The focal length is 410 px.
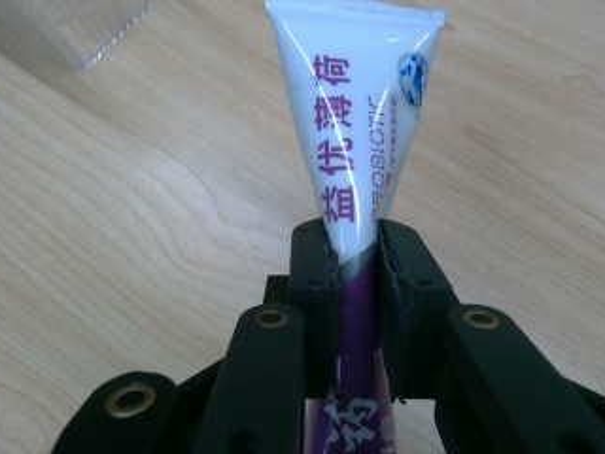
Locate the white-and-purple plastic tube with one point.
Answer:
(354, 122)

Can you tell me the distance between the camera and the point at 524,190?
0.631 feet

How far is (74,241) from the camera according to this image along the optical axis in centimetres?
19.8

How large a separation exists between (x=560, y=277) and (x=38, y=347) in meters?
0.23

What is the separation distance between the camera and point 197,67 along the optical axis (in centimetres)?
22.7

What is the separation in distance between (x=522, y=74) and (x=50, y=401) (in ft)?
0.90

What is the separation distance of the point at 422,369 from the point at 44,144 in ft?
0.73

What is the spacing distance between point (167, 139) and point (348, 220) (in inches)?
6.06

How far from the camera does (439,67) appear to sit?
8.57 inches

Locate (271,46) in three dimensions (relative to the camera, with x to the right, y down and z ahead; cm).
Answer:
(-1.7, -10.1, 22.9)

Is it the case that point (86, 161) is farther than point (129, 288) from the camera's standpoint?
Yes

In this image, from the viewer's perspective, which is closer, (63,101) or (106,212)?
(106,212)

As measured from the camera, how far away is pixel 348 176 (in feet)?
0.29

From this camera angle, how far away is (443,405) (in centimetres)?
7.3

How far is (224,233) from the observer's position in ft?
0.64

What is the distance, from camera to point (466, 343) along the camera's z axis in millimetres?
63

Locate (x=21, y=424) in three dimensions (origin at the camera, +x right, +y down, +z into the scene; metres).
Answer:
(-0.117, 0.082, 0.174)

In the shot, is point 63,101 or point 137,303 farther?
point 63,101
